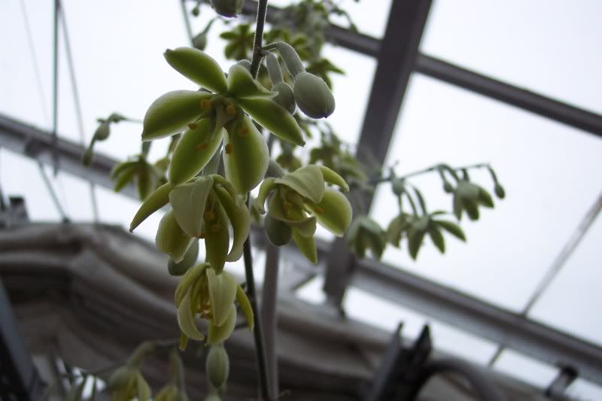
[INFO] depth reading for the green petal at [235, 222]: 0.18 meters.
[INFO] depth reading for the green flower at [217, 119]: 0.19 meters.
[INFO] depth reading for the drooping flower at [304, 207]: 0.20 meters.
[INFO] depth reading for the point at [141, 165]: 0.25 meters.
